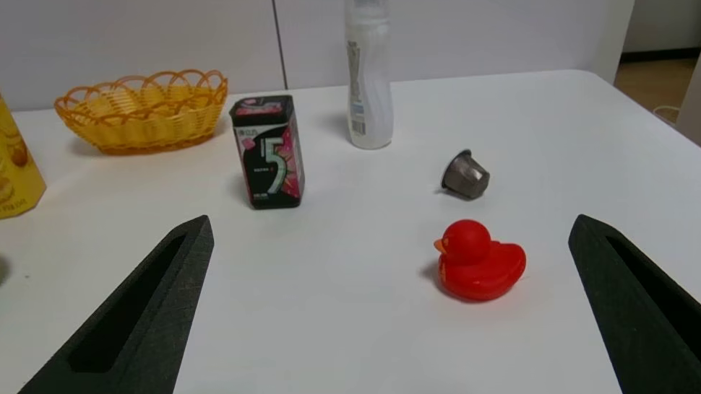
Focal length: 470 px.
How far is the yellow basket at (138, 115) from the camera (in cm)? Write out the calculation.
Actual size ≈ 15.9 cm
Edge pixels: (67, 124), (223, 102)
Size in pixels = √((223 − 67)² + (124 − 102)²) = 158 px
Distance from the camera = focal length × actual size ÷ size in pixels = 470 × 15.9 ÷ 158 = 47.3 cm
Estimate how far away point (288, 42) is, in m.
0.595
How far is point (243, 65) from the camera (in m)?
0.611
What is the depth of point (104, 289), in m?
0.320
